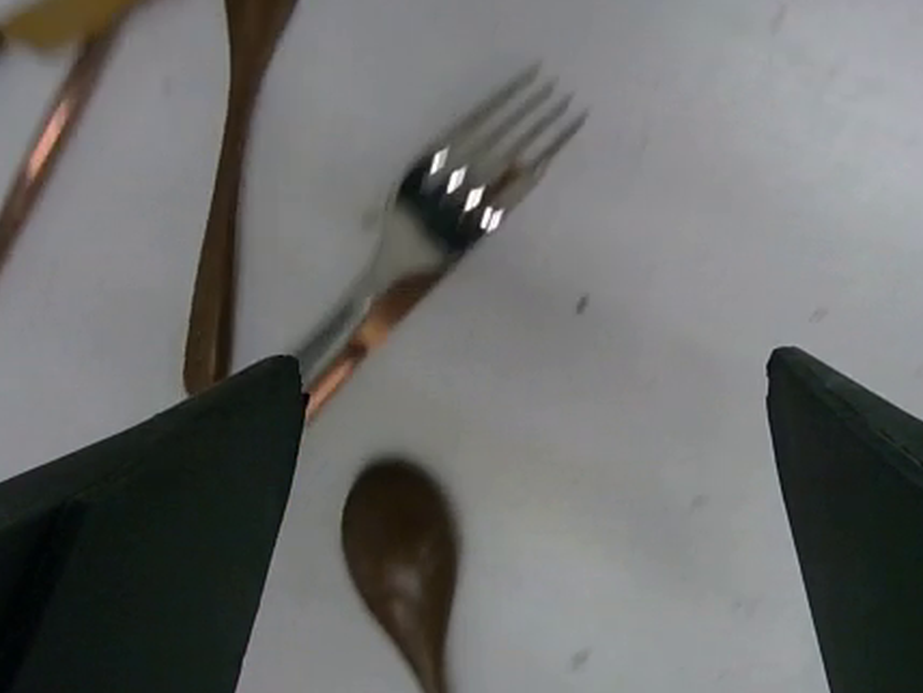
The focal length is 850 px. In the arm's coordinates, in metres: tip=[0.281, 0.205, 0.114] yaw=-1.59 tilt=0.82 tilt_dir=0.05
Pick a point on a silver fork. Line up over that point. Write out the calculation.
Silver fork: pixel (480, 168)
Spot straight below the gripper: (570, 307)
Gap right in the image ~ -0.025 m
Gap up in the image ~ 0.040 m
Image right, in the arm's axes = (cos(yaw), sin(yaw)) = (cos(-1.59), sin(-1.59)) = (-0.019, -1.000)
Image up, in the arm's axes = (-sin(yaw), cos(yaw)) = (1.000, -0.019)
Move = gap right * image right + gap up * image up = -0.025 * (-0.019, -1.000) + 0.040 * (1.000, -0.019) = (0.040, 0.024) m
Goal = tip + move = (0.281, 0.205) + (0.040, 0.024) = (0.321, 0.229) m
Length of the move = sqrt(0.040**2 + 0.024**2) = 0.047 m
Lined up already (within 0.02 m)? 0.047 >= 0.02, so no
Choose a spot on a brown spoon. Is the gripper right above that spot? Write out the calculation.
Brown spoon: pixel (399, 534)
Spot straight below the gripper: (570, 307)
Gap right in the image ~ -0.050 m
Gap up in the image ~ -0.066 m
Image right, in the arm's axes = (cos(yaw), sin(yaw)) = (cos(-1.59), sin(-1.59)) = (-0.019, -1.000)
Image up, in the arm's axes = (-sin(yaw), cos(yaw)) = (1.000, -0.019)
Move = gap right * image right + gap up * image up = -0.050 * (-0.019, -1.000) + (-0.066) * (1.000, -0.019) = (-0.065, 0.051) m
Goal = tip + move = (0.281, 0.205) + (-0.065, 0.051) = (0.216, 0.256) m
Length of the move = sqrt((-0.065)**2 + 0.051**2) = 0.083 m
Lined up (within 0.02 m)? 0.083 >= 0.02, so no
